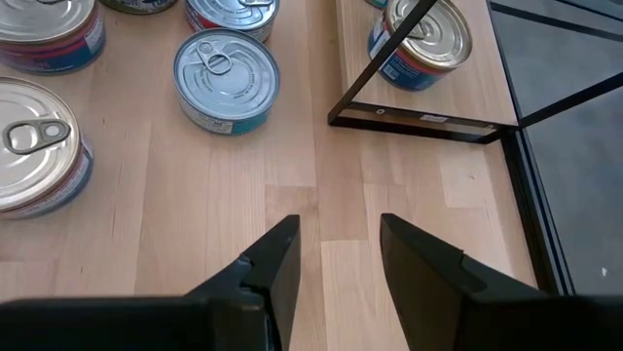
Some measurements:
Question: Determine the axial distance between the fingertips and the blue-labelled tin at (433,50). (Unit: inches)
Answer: 7.5 in.

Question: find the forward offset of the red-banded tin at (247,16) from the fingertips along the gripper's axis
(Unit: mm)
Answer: 222 mm.

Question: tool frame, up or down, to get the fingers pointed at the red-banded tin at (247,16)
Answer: Up.

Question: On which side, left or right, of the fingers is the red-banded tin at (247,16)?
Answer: Left.

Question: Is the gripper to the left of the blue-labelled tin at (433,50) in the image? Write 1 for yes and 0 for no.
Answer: 1

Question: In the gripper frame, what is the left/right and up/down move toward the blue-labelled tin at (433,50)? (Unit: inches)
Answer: Right by 3.7 in, up by 2.4 in.

